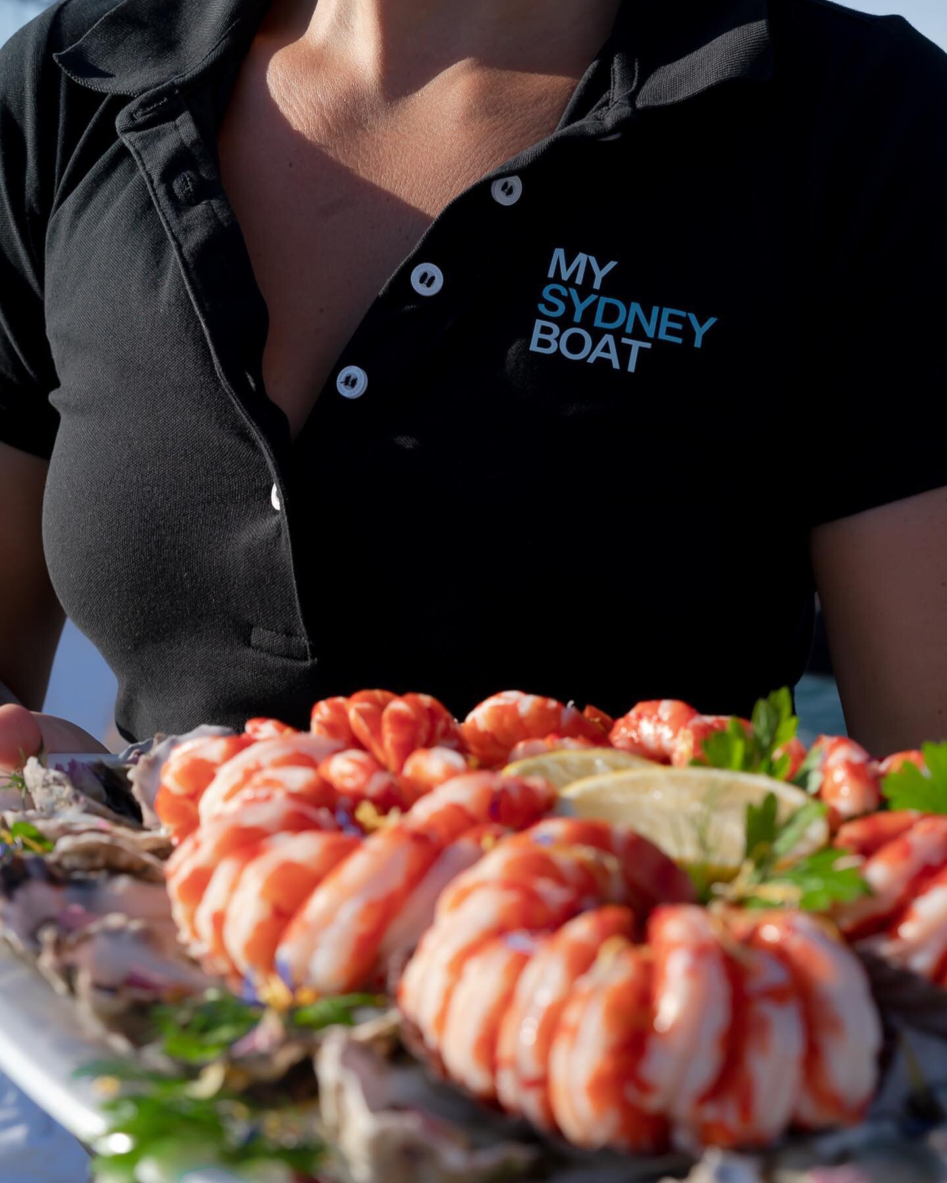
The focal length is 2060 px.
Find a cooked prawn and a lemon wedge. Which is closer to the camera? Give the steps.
Cooked prawn: pixel (529, 900), depth: about 48.7 cm
Lemon wedge: pixel (690, 811), depth: about 55.6 cm
Comparison: 48.7 < 55.6
Closer: cooked prawn
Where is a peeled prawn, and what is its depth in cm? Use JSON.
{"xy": [394, 877], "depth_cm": 50.6}
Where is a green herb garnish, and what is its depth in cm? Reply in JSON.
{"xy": [797, 875], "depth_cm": 51.1}
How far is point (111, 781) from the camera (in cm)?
68.6
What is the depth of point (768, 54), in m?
0.80
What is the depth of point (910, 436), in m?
0.79
